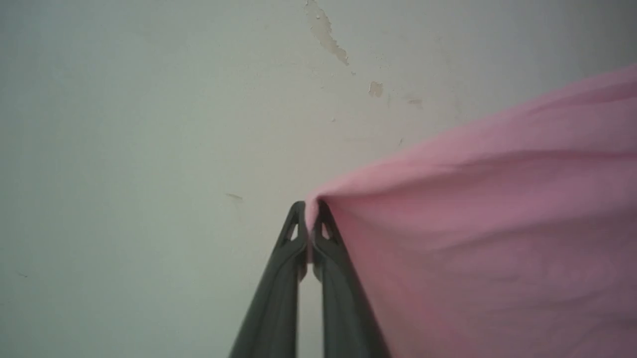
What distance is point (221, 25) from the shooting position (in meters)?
0.250

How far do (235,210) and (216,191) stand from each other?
24 millimetres

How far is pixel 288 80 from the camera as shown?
9.17 inches

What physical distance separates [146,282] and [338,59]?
0.279 m

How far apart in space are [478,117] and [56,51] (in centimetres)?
44.9

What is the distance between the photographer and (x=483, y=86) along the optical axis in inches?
10.24

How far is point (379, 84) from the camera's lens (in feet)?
0.801

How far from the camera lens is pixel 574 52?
0.272 meters

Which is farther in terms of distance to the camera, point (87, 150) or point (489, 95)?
point (489, 95)

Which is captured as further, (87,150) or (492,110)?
(492,110)

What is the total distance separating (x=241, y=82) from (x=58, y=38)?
0.199 m

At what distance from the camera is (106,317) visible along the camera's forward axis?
0.221 m

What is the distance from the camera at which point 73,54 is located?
0.228 m

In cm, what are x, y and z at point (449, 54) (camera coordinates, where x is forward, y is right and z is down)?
(26.1, 14.4, -12.9)

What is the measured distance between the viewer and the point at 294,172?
237mm

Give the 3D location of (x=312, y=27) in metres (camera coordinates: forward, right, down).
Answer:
(0.249, -0.004, -0.151)

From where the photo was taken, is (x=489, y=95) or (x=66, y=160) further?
(x=489, y=95)
